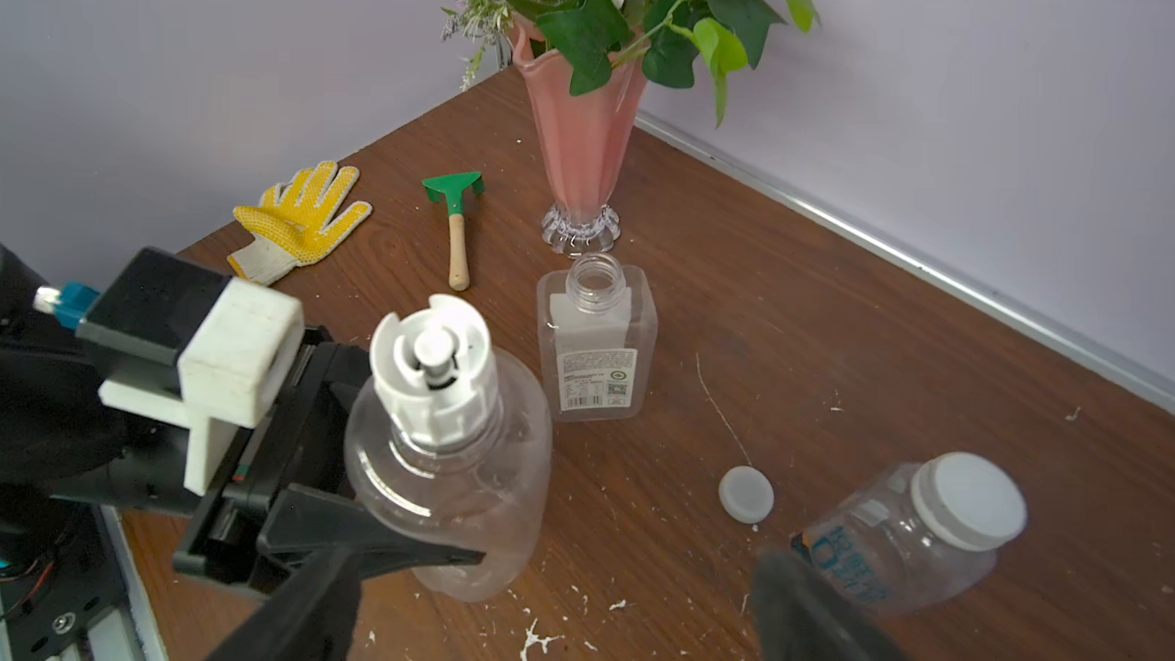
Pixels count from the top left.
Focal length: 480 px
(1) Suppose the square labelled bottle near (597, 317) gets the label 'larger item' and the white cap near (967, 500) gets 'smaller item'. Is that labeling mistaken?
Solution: No.
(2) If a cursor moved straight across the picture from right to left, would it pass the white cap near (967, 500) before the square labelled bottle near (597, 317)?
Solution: Yes.
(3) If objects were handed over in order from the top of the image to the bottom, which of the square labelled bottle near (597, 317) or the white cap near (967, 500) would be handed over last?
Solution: The white cap.
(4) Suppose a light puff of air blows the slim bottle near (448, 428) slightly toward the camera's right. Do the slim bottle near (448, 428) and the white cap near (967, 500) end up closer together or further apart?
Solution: Closer together.
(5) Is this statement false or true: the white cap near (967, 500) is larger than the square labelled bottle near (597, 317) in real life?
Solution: False.
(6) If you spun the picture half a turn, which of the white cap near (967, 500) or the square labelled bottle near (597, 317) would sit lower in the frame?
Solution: The square labelled bottle.
